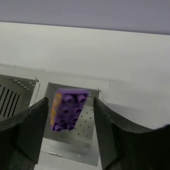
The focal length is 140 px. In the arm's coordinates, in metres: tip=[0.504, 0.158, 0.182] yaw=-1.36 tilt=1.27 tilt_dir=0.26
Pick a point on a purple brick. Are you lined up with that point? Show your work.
Purple brick: pixel (67, 110)
Where the gripper would land, going straight down: (69, 101)
Gap right in the picture ≈ -0.005 m
Gap up in the picture ≈ -0.007 m
Picture right, in the arm's axes = (cos(yaw), sin(yaw)) = (cos(-1.36), sin(-1.36)) = (0.209, -0.978)
Picture up, in the arm's axes = (-sin(yaw), cos(yaw)) = (0.978, 0.209)
Move = gap right · picture right + gap up · picture up = -0.005 · (0.209, -0.978) + (-0.007) · (0.978, 0.209) = (-0.008, 0.003) m
Goal = tip + move = (0.504, 0.158) + (-0.008, 0.003) = (0.496, 0.161) m
Distance to move = √((-0.008)² + 0.003²) = 0.009 m
Lined up (within 0.02 m)? 0.009 < 0.02, so yes
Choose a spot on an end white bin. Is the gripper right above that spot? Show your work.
End white bin: pixel (82, 131)
Where the gripper would land, going straight down: (69, 101)
Gap right in the picture ≈ 0.000 m
Gap up in the picture ≈ -0.020 m
Picture right, in the arm's axes = (cos(yaw), sin(yaw)) = (cos(-1.36), sin(-1.36)) = (0.209, -0.978)
Picture up, in the arm's axes = (-sin(yaw), cos(yaw)) = (0.978, 0.209)
Move = gap right · picture right + gap up · picture up = 0.000 · (0.209, -0.978) + (-0.020) · (0.978, 0.209) = (-0.020, -0.004) m
Goal = tip + move = (0.504, 0.158) + (-0.020, -0.004) = (0.484, 0.154) m
Distance to move = √((-0.020)² + (-0.004)²) = 0.02040 m
Lined up (within 0.02 m)? 0.02040 ≥ 0.02, so no
